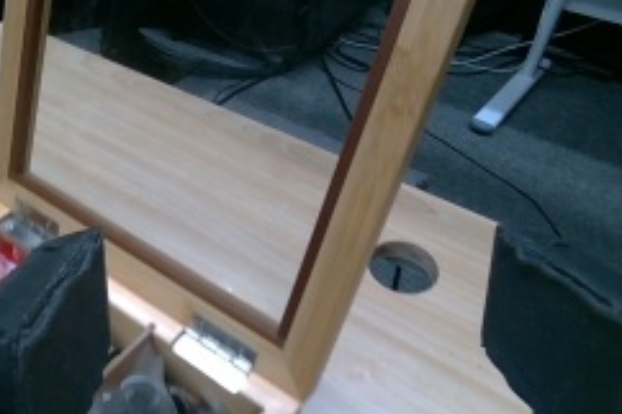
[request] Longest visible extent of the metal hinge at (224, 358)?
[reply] around 36mm
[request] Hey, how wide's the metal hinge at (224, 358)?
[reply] around 20mm
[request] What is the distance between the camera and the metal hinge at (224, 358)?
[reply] around 259mm
